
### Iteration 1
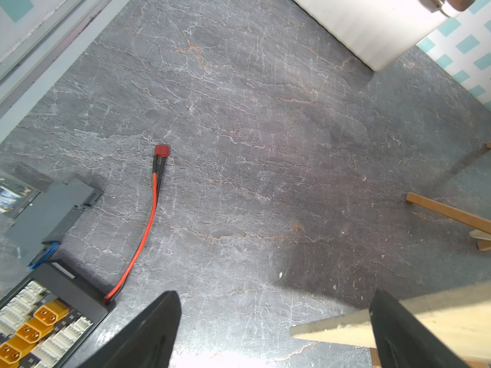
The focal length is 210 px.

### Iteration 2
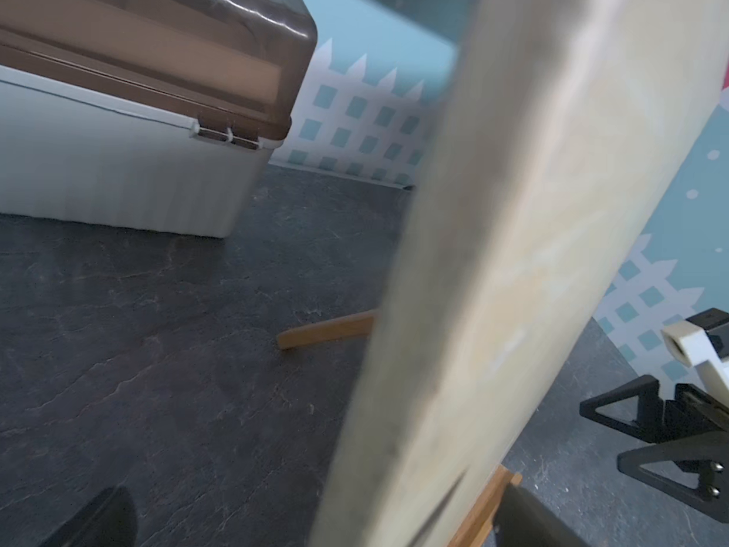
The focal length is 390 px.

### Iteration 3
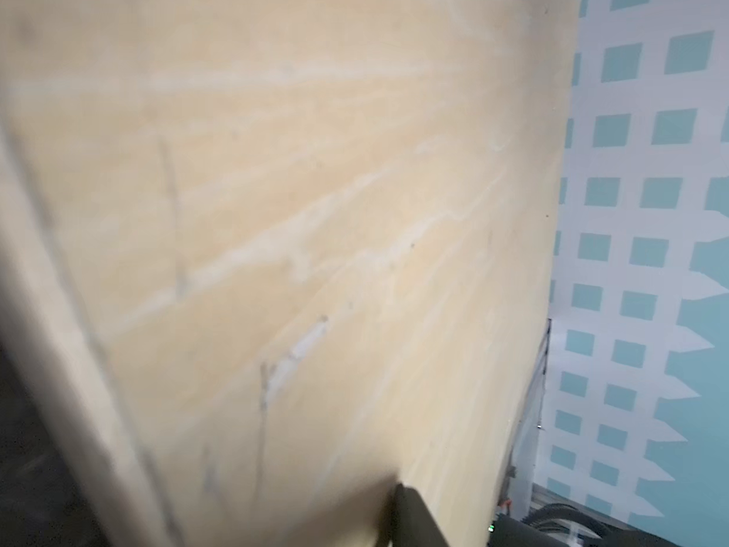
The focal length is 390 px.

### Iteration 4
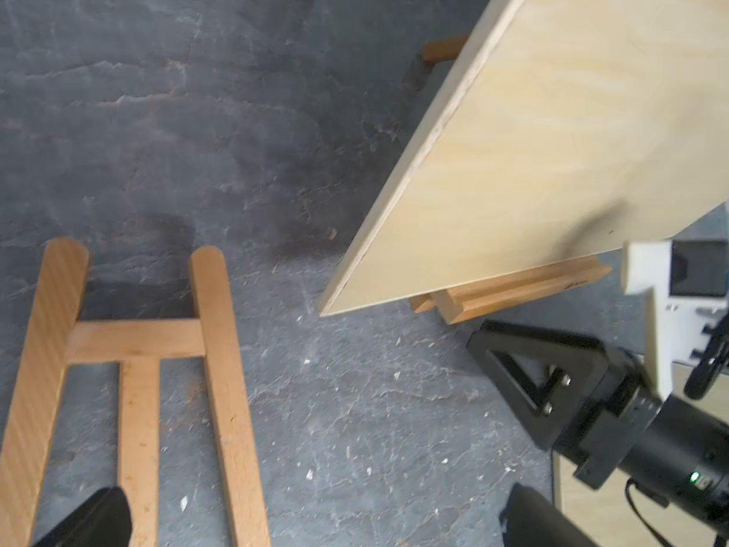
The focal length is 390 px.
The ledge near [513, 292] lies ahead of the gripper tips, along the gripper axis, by 191 mm.
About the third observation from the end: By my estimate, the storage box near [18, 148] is 270 mm from the camera.
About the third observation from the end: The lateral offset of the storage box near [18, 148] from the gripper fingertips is 202 mm to the left.
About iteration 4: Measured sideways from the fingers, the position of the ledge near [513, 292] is 145 mm to the right.
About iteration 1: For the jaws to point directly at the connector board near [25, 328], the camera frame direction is down.
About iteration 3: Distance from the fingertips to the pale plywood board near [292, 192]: 77 mm.
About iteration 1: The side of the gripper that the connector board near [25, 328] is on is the left.
